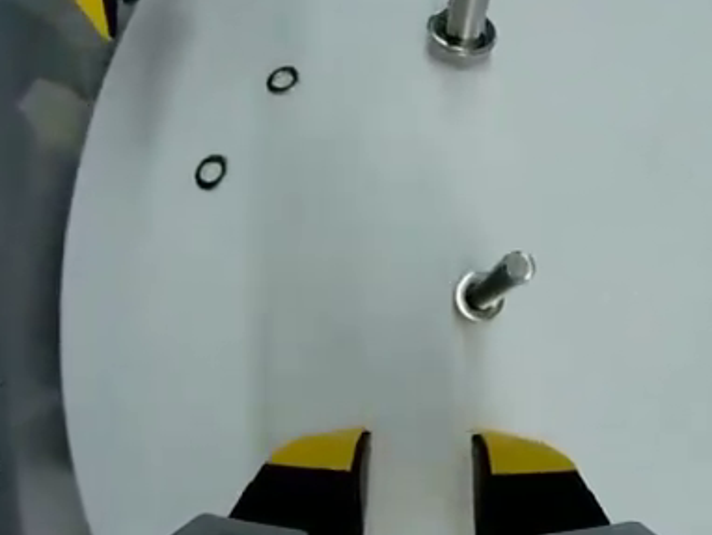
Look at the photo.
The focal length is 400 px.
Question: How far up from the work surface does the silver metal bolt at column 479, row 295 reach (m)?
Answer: I'd say 0.060 meters.

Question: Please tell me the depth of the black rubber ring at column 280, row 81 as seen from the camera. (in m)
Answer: I'd estimate 0.186 meters.

